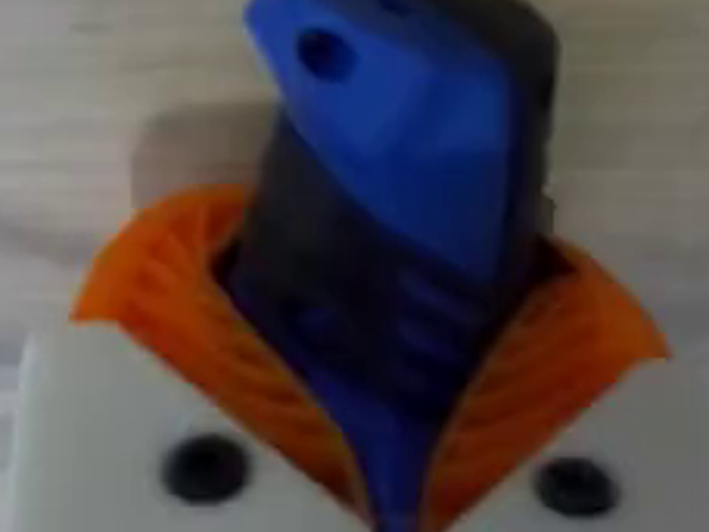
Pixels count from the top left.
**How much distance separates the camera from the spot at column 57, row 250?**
7.6 inches

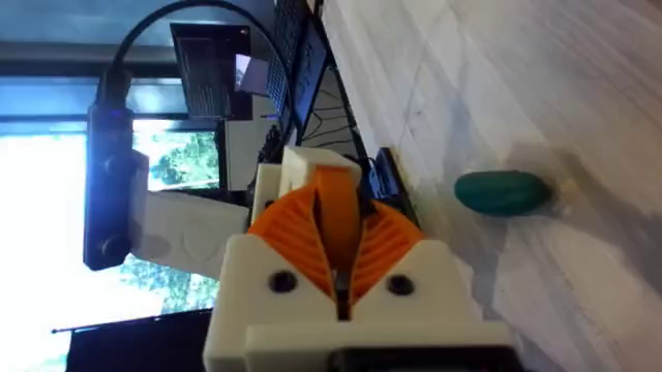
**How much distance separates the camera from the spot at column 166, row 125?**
136.7 inches

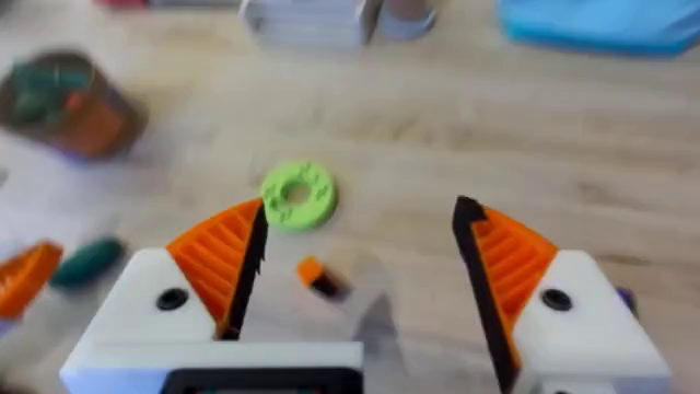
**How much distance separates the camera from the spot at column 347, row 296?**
16.5 inches

